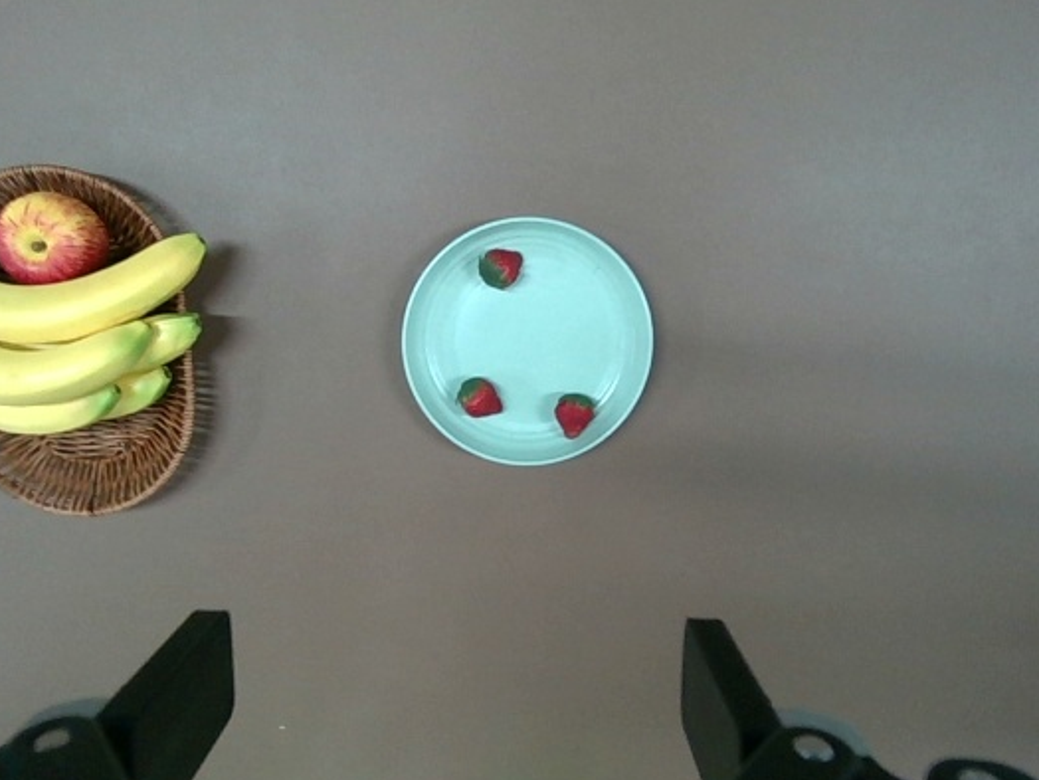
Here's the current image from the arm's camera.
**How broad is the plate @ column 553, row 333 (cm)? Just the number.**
20.0

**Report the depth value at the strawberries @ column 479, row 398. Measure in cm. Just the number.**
61.4

